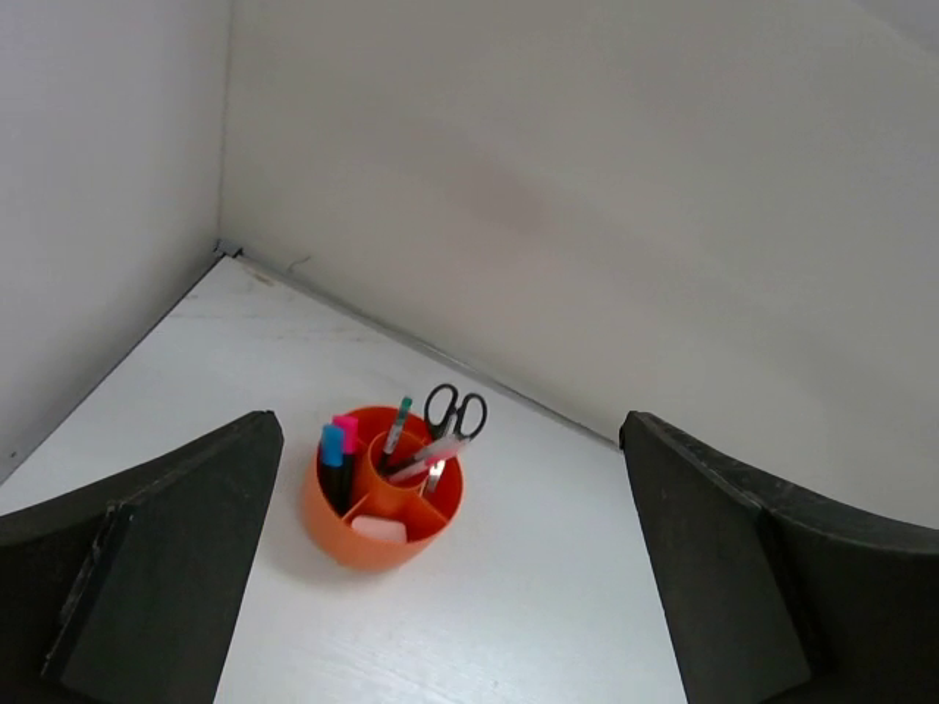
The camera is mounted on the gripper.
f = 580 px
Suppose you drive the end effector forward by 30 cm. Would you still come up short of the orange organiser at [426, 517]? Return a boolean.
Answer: False
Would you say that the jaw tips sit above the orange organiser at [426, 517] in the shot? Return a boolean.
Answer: True.
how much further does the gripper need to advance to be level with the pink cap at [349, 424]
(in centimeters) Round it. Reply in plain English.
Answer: The gripper's remaining advance to be level with the pink cap at [349, 424] is 21 cm.
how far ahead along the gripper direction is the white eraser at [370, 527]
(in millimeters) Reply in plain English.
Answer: The white eraser at [370, 527] lies ahead of the gripper tips, along the gripper axis, by 135 mm.
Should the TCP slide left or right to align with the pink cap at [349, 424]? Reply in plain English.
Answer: In the photo, the pink cap at [349, 424] is found to the left of the gripper.
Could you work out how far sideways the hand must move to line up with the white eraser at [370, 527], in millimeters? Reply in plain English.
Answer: Measured sideways from the fingers, the position of the white eraser at [370, 527] is 90 mm left.
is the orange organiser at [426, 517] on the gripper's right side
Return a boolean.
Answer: False
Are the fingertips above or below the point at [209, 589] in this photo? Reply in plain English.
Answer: The fingertips appear above the point at [209, 589] in the photo.
